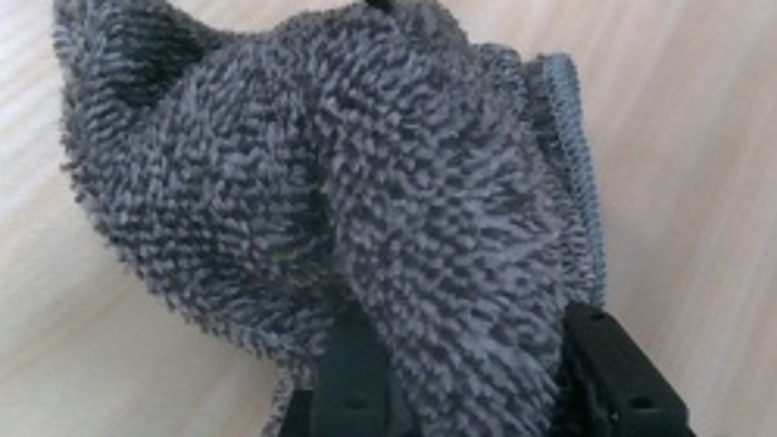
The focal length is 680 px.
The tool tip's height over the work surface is 1.3 inches.
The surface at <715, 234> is 0.0 inches above the work surface.
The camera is 5.3 inches above the work surface.
